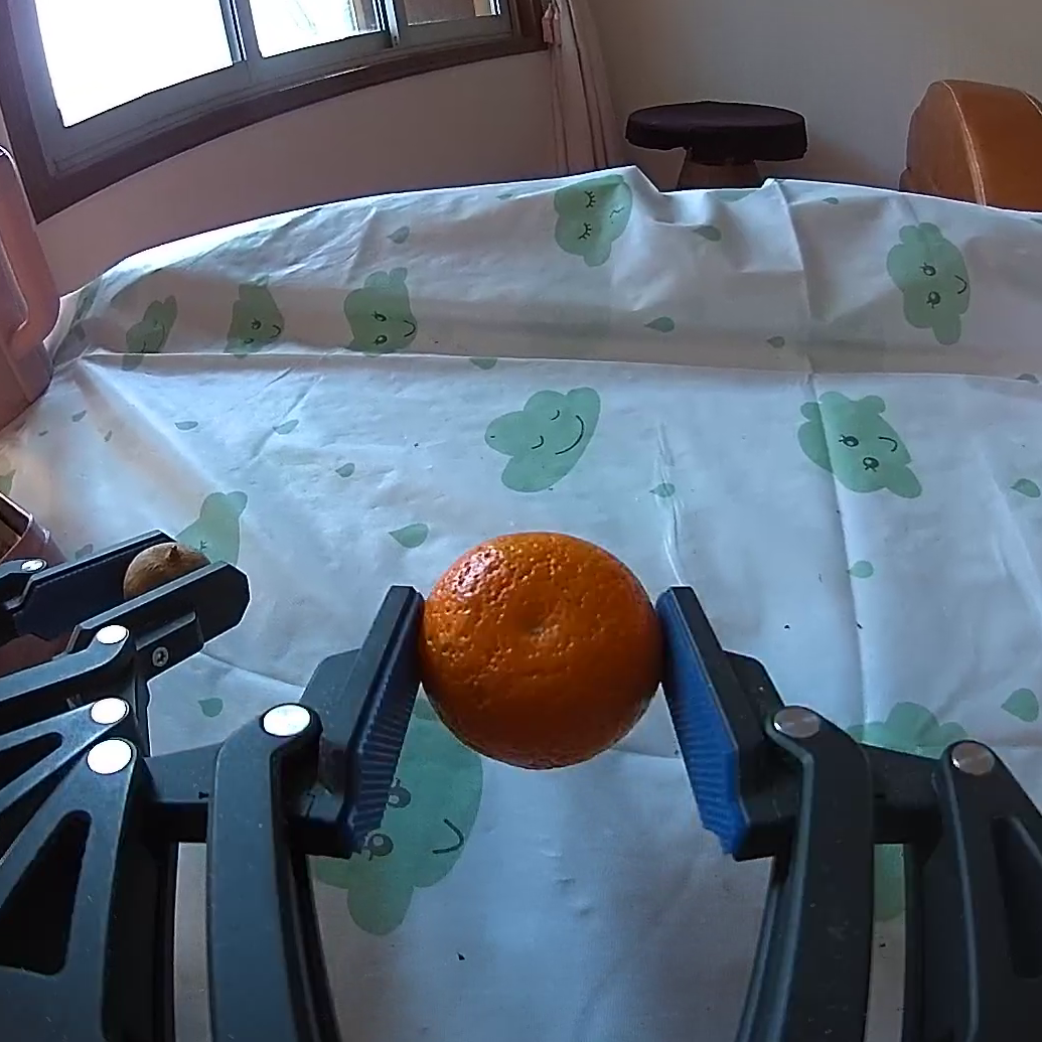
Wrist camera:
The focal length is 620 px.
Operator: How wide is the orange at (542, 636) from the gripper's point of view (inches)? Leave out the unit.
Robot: 1.7
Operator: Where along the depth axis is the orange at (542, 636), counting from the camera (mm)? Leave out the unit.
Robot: 98
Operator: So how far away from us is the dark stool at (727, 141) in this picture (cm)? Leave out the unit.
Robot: 162.5
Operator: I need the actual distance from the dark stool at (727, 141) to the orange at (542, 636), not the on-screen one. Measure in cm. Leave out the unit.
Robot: 187.6
